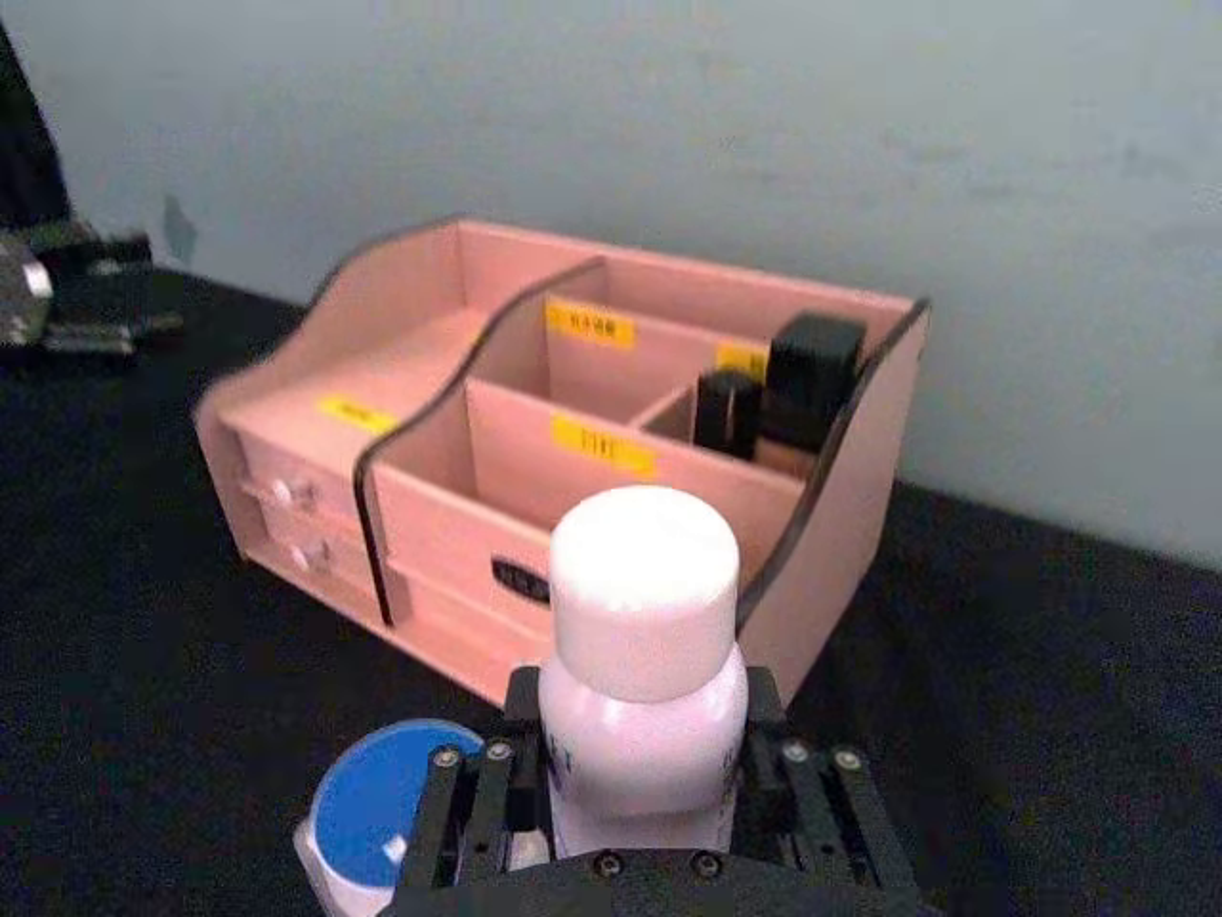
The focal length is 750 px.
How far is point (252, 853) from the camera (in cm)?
26.3
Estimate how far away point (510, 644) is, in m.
0.31
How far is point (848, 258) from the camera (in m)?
0.42
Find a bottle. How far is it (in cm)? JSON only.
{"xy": [642, 686], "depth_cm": 12.6}
